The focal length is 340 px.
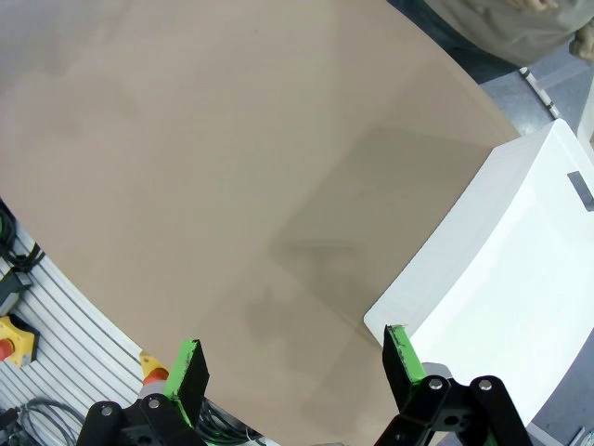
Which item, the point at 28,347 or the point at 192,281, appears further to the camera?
the point at 28,347

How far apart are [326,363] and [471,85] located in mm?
445

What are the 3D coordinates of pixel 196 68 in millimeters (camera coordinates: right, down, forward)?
(-131, -209, 389)

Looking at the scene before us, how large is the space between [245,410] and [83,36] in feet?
1.921

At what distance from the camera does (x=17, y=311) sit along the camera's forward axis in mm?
492

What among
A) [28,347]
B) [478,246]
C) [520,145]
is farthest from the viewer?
[28,347]

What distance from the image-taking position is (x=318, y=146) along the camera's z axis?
40.6 centimetres

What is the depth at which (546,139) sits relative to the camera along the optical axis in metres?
0.288

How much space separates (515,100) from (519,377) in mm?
1500

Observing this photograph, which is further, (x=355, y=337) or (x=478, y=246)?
(x=355, y=337)

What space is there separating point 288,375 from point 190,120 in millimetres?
348

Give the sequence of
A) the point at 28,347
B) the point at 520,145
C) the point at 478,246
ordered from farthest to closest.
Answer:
the point at 28,347
the point at 520,145
the point at 478,246

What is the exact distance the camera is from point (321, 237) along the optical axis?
40.9cm

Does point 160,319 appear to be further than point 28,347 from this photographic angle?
No

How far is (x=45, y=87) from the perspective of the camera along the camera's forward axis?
1.202ft

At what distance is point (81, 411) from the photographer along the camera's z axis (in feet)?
1.663

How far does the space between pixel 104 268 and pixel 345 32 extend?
0.451 m

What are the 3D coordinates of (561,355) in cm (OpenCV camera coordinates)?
(38.0, 18.0, 35.3)

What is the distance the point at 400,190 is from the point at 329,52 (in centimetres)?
20.6

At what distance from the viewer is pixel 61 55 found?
0.366 m

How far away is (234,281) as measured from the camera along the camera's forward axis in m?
0.402

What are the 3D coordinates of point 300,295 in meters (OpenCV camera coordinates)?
(0.003, 0.081, 0.409)

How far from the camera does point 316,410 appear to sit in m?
0.415
